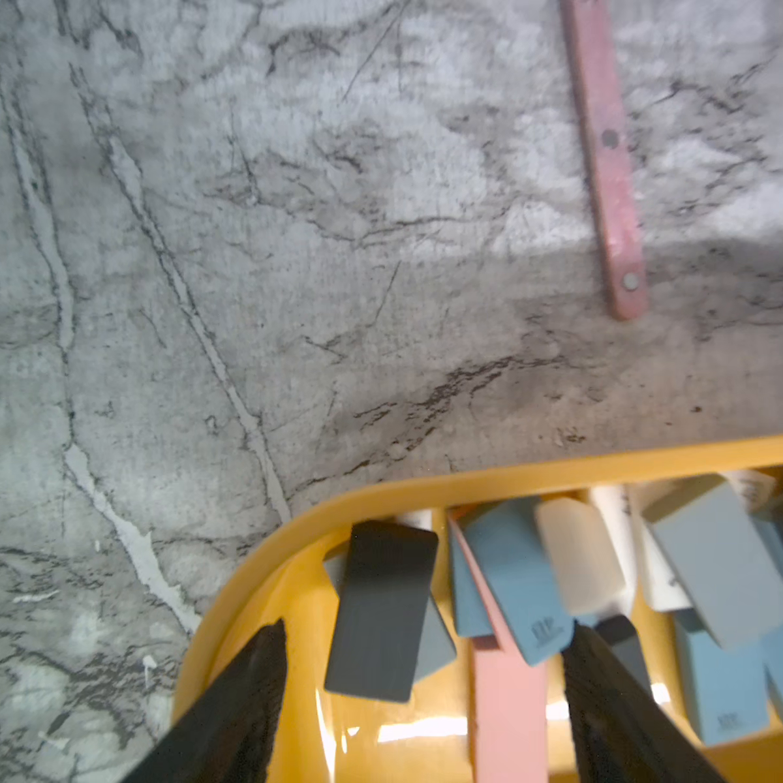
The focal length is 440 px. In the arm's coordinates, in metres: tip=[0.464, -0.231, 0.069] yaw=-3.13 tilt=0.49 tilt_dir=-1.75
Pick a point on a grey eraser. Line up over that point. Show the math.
Grey eraser: pixel (438, 651)
Spot straight below the gripper: (411, 613)
Error right in the picture ≈ 0.008 m
Error up in the picture ≈ -0.017 m
Picture right, in the arm's axes = (cos(yaw), sin(yaw)) = (cos(-3.13), sin(-3.13)) = (-1.000, -0.012)
Picture up, in the arm's axes = (-sin(yaw), cos(yaw)) = (0.012, -1.000)
Move = error right * picture right + error up * picture up = 0.008 * (-1.000, -0.012) + (-0.017) * (0.012, -1.000) = (-0.008, 0.017) m
Goal = tip + move = (0.464, -0.231) + (-0.008, 0.017) = (0.456, -0.214) m
Distance to move = sqrt((-0.008)^2 + 0.017^2) = 0.019 m
Lined up to begin with (within 0.02 m)? 0.019 < 0.02, so yes
